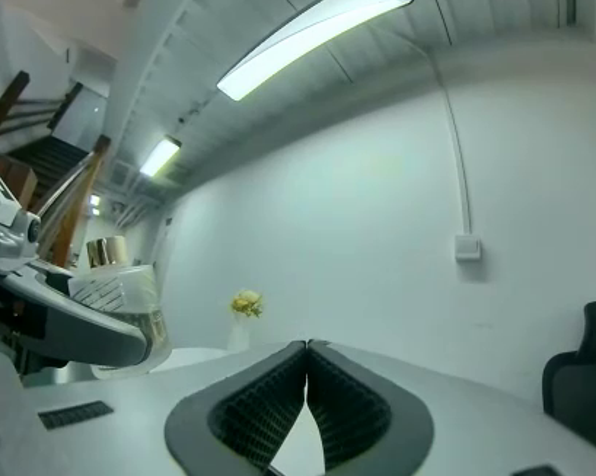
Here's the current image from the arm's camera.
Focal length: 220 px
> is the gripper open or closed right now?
it looks closed, with the fingertips touching.
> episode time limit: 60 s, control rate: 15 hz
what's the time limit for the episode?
the episode time limit is 60 s.
> Distance between pixel (276, 232) and the point at (121, 278) please
Give it in centimeters.
Around 124.7 cm.
> Now determine: pixel (195, 130) or pixel (296, 210), which is farther from the camera?
Pixel (195, 130).
> Pixel (276, 232) or the point at (121, 278), which one's closer?
The point at (121, 278).
> Could you figure out which of pixel (258, 179) and pixel (370, 179) is farther away?
Pixel (258, 179).
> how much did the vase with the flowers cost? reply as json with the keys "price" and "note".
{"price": null, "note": "can't tell the price from a photo"}
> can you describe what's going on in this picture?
it's a tilted view of an indoor room with a plain white wall, bright ceiling lights and a staircase off to the left. a dark gripper reaches in over a pale table, with another robot arm at the left near a clear container with a shiny gold top. there are also yellow flowers in a white vase and part of a black chair at the right edge.
